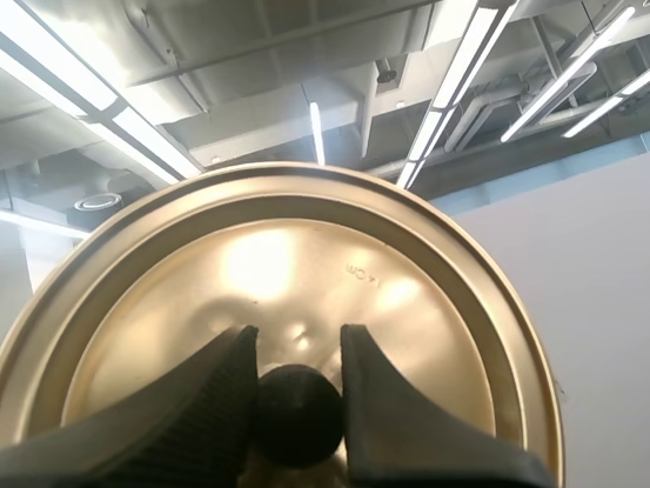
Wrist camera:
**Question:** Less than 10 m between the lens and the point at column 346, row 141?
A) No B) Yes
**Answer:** B) Yes

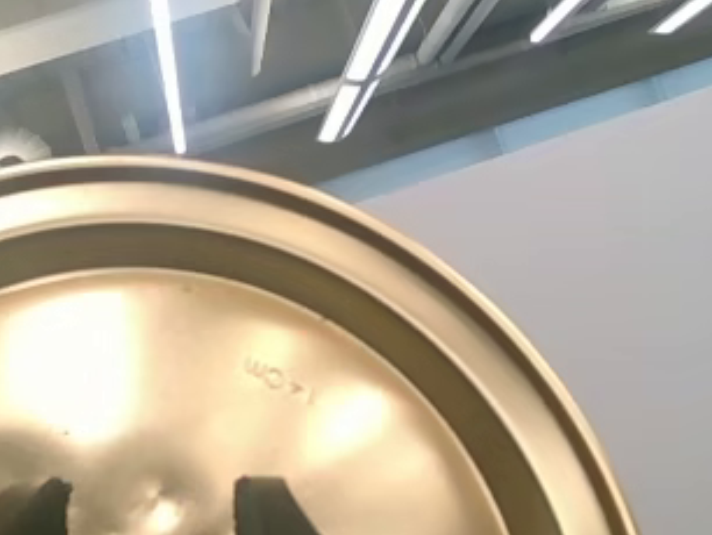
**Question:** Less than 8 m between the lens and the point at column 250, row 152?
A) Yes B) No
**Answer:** A) Yes

